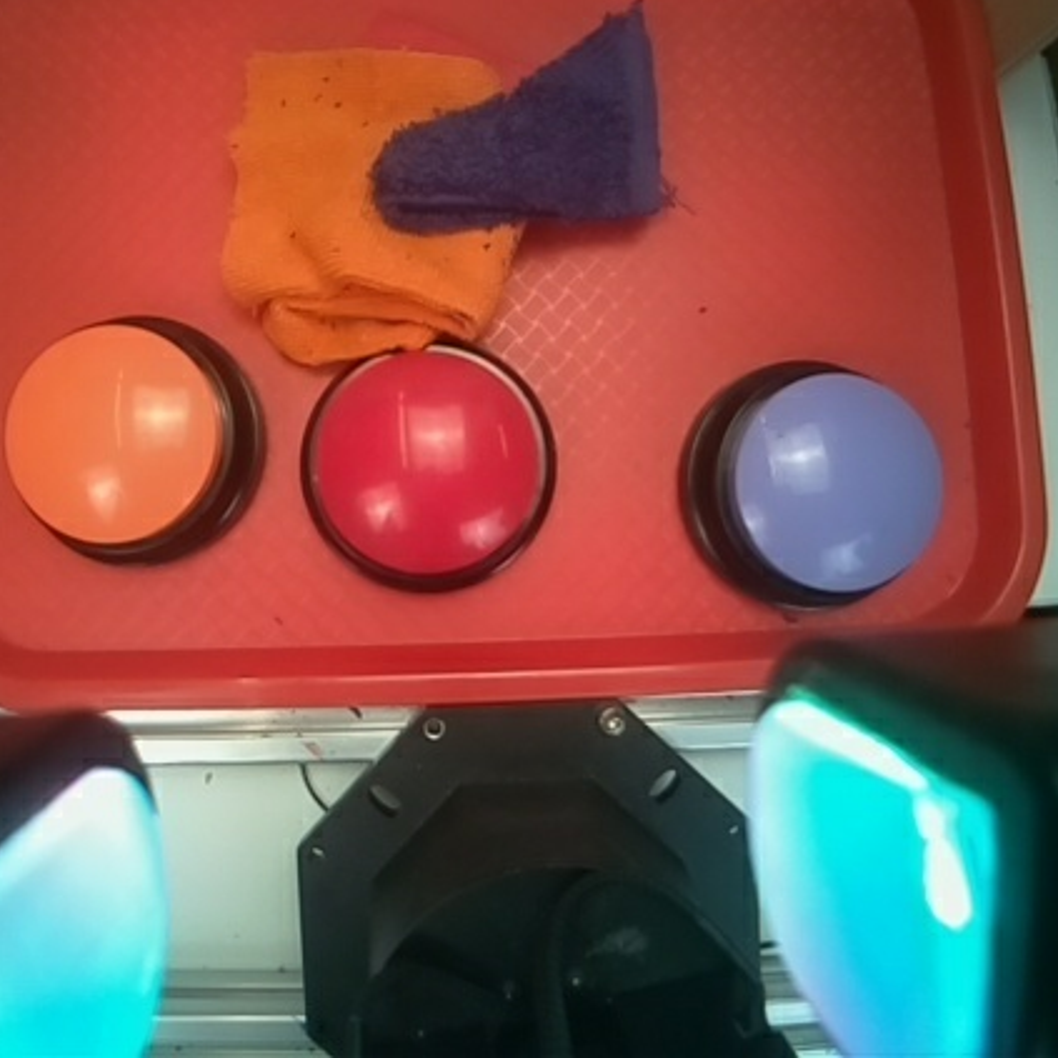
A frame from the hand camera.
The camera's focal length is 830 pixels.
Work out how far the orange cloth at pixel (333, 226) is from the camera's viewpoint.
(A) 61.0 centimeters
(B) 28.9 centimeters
B
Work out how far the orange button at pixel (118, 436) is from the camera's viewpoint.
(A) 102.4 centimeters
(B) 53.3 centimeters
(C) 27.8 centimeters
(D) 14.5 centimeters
C
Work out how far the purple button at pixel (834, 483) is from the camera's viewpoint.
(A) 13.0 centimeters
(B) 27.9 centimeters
B
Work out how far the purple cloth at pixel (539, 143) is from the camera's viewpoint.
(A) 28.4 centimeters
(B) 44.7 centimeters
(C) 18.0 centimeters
A
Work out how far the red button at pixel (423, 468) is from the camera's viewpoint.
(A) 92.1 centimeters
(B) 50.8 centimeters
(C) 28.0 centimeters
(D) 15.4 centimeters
C
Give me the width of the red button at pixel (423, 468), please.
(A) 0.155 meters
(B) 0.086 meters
B
